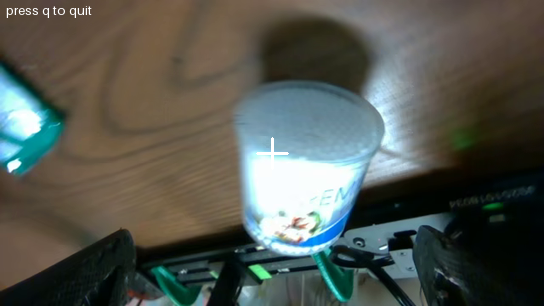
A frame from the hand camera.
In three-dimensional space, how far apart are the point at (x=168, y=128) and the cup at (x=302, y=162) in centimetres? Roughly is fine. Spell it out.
Fifteen centimetres.
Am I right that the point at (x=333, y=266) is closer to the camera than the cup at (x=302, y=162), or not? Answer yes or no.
No.
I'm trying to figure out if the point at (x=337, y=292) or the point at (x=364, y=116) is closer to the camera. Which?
The point at (x=364, y=116).
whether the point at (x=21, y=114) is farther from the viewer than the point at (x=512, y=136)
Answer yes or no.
Yes.
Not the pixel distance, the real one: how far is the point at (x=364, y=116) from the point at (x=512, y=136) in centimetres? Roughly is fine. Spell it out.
Ten centimetres.
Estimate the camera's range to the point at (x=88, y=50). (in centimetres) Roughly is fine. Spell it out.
Twenty-one centimetres.
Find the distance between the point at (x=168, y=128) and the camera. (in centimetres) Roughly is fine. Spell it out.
Twenty-four centimetres.
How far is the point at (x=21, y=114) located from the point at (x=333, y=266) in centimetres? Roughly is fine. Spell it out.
Thirty-two centimetres.
